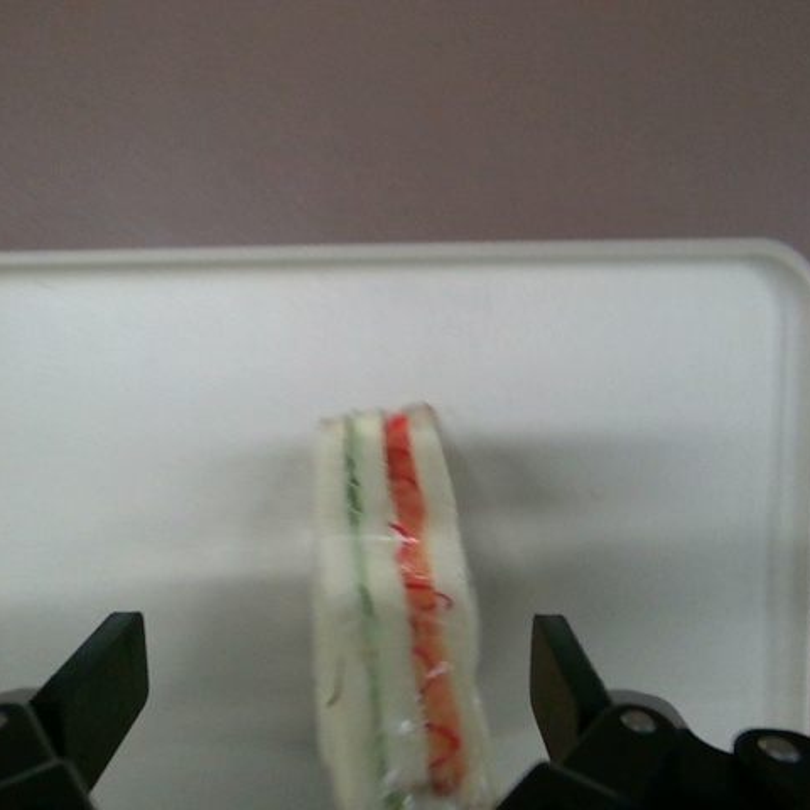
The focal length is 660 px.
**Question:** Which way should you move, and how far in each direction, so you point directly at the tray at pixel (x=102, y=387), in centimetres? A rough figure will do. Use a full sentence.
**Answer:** For a straight-on approach to the tray, shift the end effector 11 centimeters left and 5 centimeters up.

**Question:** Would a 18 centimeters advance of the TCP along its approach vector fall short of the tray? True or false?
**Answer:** false

